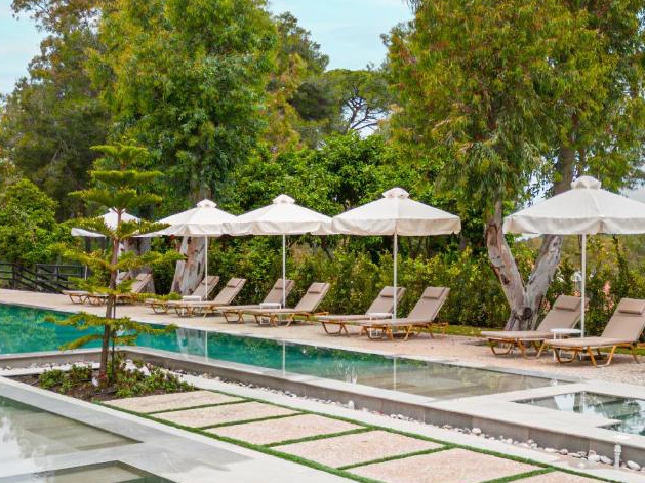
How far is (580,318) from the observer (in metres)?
13.2

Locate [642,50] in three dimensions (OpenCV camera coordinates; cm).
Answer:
(551, -327, 1598)

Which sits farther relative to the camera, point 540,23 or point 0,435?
point 540,23

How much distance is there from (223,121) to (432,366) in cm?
1310

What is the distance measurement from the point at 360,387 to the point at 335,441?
8.24 feet

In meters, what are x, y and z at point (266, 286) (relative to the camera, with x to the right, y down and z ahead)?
(-1.37, 1.10, 22.20)

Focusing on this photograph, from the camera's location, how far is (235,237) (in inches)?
972

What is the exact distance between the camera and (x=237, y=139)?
76.6 ft

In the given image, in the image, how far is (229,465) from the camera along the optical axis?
6.37m

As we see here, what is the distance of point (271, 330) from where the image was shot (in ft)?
55.1

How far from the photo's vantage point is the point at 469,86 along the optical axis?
14.5 m

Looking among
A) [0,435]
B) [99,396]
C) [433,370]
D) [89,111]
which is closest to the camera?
[0,435]

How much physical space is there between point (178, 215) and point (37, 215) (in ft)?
46.8

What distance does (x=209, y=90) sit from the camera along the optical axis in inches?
882

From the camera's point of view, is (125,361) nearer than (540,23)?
Yes

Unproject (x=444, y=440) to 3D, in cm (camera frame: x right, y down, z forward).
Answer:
(102, 167, 759)

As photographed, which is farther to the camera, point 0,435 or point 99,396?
point 99,396

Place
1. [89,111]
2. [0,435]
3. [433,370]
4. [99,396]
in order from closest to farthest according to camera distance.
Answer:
1. [0,435]
2. [99,396]
3. [433,370]
4. [89,111]

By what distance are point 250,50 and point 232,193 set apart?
145 inches

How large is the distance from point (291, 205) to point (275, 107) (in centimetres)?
1688

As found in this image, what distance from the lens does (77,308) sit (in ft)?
73.0

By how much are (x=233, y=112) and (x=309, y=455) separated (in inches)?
680

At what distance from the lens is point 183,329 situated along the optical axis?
17.1 metres
